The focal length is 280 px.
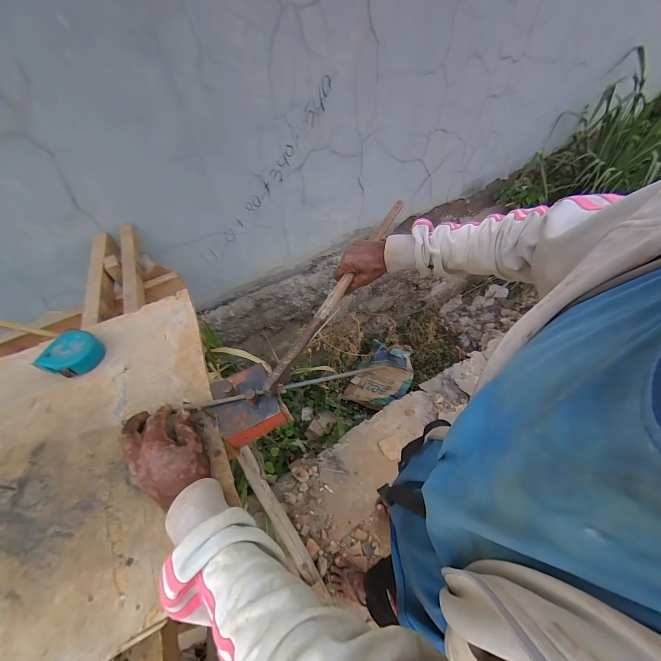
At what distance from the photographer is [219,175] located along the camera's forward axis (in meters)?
0.943

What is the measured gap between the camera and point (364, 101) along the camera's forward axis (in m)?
1.075

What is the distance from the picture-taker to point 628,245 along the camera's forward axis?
209 mm

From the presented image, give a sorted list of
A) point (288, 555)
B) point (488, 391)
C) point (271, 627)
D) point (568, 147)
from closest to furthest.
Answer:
point (271, 627) → point (488, 391) → point (288, 555) → point (568, 147)

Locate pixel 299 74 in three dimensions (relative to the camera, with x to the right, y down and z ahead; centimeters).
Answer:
(-9.6, -79.8, 86.5)

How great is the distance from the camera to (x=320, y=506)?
1200 mm

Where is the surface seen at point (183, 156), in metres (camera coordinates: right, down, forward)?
(-0.449, -0.532, 0.852)

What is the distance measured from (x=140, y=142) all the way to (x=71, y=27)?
0.230m

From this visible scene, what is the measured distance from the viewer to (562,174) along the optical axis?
209.1 cm

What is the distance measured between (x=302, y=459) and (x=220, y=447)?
1547 millimetres

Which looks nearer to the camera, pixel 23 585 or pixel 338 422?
pixel 23 585

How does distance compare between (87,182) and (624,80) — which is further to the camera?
(624,80)

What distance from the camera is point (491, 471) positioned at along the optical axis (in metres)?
0.221

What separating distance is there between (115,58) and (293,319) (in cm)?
113.7

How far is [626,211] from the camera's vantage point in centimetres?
27.2

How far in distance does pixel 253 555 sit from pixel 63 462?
330 millimetres

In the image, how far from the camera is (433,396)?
146.7cm

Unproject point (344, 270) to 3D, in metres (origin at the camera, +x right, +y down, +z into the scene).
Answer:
(0.026, -0.115, 0.535)

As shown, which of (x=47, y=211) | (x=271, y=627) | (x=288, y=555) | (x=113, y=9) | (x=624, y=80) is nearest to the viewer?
(x=271, y=627)

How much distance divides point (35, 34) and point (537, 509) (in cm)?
106.6

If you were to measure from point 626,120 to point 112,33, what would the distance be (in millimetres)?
2749

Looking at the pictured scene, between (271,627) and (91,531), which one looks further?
(91,531)

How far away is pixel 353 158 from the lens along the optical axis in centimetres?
122.3
